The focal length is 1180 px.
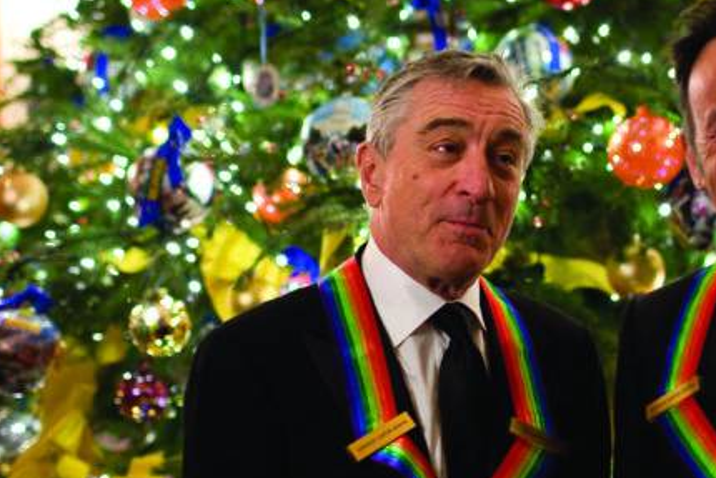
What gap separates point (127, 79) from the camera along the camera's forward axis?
3630mm

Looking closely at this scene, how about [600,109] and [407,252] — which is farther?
[600,109]

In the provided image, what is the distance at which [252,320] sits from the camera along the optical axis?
5.98 ft

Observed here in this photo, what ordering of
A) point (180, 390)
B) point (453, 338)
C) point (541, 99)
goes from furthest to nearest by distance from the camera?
1. point (180, 390)
2. point (541, 99)
3. point (453, 338)

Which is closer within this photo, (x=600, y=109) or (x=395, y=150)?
(x=395, y=150)

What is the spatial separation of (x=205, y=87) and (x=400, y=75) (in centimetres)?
178

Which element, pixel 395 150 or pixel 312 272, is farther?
pixel 312 272

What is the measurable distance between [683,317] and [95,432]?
221cm

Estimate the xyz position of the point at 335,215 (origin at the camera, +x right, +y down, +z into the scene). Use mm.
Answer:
(-51, -55, 2877)

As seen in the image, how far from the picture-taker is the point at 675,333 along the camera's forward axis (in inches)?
70.2

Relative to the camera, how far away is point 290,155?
3.16 m

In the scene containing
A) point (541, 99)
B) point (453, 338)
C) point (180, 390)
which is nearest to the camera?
point (453, 338)

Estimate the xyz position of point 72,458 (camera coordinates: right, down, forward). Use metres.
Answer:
(-0.75, 0.58, 3.19)

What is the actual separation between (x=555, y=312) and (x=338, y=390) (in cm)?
45

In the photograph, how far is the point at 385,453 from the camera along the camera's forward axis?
1684mm

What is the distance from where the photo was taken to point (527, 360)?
6.04 ft

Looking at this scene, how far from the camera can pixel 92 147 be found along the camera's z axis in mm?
3311

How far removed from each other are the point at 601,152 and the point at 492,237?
1.28 metres

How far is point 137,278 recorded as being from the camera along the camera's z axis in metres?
3.31

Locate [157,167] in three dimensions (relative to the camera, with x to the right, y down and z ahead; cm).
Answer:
(-45, -16, 278)

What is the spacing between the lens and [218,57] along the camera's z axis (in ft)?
11.9

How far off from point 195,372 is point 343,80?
160 cm

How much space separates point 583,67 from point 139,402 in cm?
142
